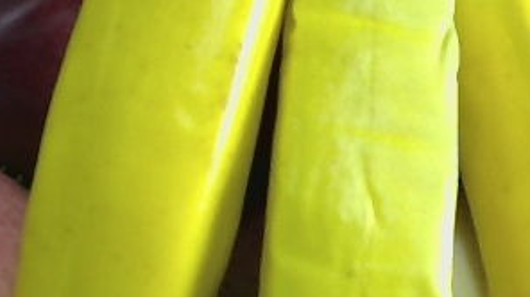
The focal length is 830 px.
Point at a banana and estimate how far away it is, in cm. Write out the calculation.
Pixel: (158, 99)
Opposite edges: (46, 127), (248, 170)
Size in pixels = √((248 − 46)² + (170 − 127)²) = 207 px
Actual size ≈ 3.9 cm
Depth = focal length × actual size ÷ size in pixels = 830 × 3.9 ÷ 207 = 15.6 cm
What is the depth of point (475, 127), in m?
0.173
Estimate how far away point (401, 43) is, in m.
0.153
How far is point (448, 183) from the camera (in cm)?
15.0
